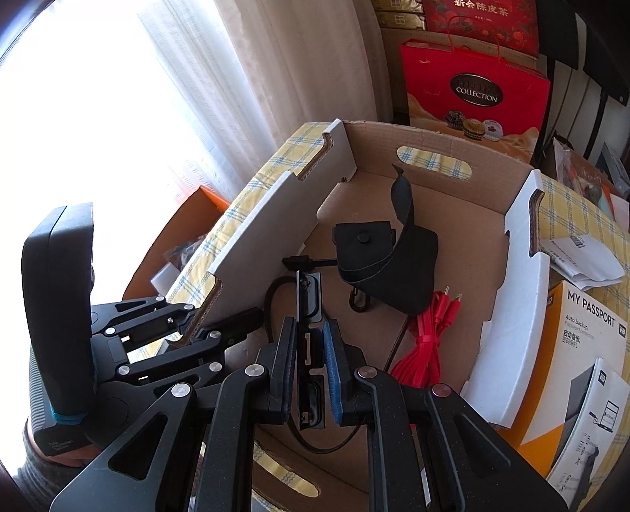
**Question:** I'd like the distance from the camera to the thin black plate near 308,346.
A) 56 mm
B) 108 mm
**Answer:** B

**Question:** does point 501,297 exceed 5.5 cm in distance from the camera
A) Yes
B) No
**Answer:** A

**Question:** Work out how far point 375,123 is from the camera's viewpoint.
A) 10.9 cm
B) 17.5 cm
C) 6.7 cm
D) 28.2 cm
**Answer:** B

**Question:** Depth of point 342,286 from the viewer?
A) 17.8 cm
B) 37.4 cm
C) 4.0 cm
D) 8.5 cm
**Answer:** A

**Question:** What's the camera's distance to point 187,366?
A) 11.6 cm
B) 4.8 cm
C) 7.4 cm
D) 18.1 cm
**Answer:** A

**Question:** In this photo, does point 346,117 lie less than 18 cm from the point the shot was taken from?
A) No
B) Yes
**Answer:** A

